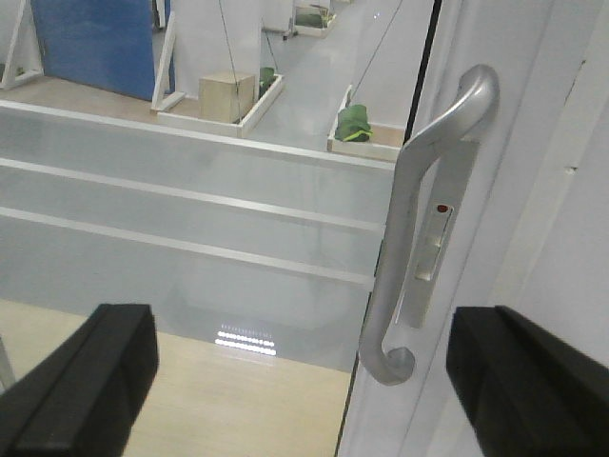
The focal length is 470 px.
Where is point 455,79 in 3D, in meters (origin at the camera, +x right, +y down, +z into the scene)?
(0.119, -0.102, 0.368)

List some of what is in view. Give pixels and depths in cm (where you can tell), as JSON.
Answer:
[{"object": "handle", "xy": [399, 224], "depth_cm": 38.9}, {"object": "blue board", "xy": [90, 43]}]

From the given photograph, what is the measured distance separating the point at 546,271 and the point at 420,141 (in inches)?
7.75

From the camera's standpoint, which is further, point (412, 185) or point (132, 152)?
point (132, 152)

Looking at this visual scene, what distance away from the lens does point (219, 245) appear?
50.1cm

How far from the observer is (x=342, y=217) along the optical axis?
18.00 inches

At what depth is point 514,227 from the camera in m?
0.416

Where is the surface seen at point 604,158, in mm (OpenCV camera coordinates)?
(240, -42, 377)

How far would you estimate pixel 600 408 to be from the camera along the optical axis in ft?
0.251

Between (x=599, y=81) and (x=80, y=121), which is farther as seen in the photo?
(x=80, y=121)

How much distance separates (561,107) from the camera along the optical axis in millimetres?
361

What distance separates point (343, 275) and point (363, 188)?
106mm

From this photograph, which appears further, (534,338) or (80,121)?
(80,121)

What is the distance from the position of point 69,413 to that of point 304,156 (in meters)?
0.368

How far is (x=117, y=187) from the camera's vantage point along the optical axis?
48.9 cm

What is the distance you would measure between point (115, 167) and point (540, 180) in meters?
0.394

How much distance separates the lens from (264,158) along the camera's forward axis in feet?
1.435

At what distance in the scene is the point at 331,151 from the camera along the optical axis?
0.436m
